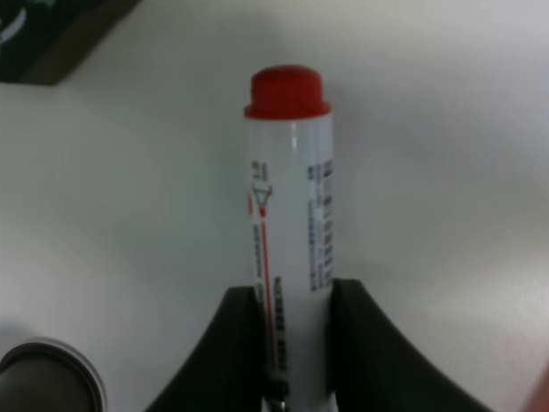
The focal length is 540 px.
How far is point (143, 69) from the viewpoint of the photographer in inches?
5.04

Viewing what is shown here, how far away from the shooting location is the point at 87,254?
0.14m

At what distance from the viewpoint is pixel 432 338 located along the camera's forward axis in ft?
0.42

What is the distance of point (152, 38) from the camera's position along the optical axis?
126 mm

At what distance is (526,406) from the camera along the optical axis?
0.13 metres

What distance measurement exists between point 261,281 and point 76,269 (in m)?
0.06

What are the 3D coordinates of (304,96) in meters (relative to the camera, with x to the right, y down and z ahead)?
(0.005, -0.018, 0.091)

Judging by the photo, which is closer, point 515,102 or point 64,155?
point 515,102

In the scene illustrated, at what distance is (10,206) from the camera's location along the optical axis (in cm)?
14.1

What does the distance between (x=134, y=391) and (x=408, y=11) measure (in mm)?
116

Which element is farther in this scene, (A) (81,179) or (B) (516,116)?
(A) (81,179)

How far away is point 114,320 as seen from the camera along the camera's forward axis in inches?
5.59

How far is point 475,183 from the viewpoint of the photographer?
4.72 inches

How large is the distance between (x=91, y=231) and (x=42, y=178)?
1.8 centimetres

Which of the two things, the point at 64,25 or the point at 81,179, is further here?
the point at 81,179

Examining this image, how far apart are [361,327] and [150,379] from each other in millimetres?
75

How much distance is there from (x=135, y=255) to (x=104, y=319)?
20 millimetres

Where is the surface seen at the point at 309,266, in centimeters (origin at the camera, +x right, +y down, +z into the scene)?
(0.6, 1.1, 9.8)

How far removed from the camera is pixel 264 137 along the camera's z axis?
0.09 m

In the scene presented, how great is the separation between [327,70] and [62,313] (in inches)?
3.66

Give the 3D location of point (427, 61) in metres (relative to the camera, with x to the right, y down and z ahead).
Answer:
(0.033, -0.031, 0.117)
